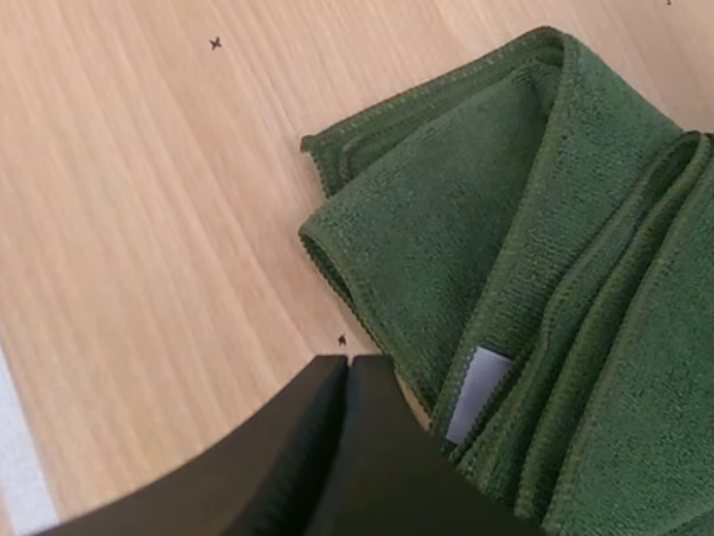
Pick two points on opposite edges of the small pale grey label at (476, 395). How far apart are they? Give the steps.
Real size: about 3.3 cm
Edge pixels: (456, 444), (495, 352)
Size in the image = sqrt((495 - 456)^2 + (444 - 352)^2) = 100 px
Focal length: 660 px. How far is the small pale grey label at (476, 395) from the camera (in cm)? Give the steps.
Distance = focal length * real size / size in the image = 660 * 3.3 / 100 = 21.8 cm
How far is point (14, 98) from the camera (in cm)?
22.4
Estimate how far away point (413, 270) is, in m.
0.233
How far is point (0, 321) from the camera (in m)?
0.206
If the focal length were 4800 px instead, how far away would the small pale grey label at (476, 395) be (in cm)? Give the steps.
Distance = focal length * real size / size in the image = 4800 * 3.3 / 100 = 158.4 cm
